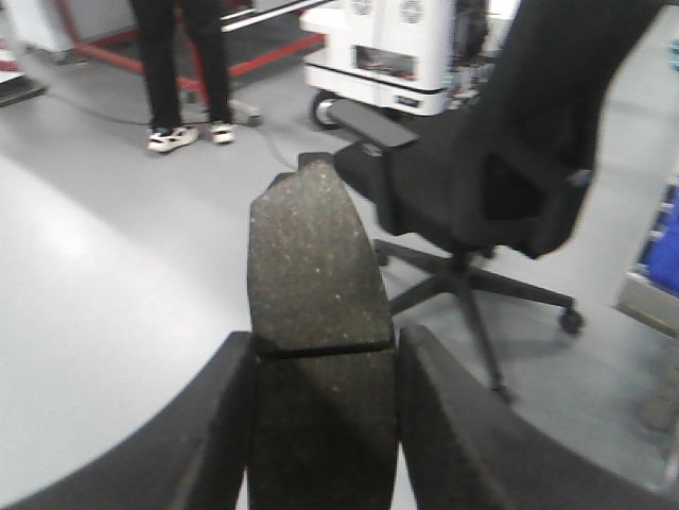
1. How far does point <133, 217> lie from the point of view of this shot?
roughly 1.99 metres
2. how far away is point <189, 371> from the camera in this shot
roughly 1.40 metres
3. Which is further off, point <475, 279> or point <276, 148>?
point <276, 148>
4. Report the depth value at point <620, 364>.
roughly 1.37 metres
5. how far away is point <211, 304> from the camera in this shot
roughly 1.60 metres
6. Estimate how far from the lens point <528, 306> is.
roughly 1.54 metres
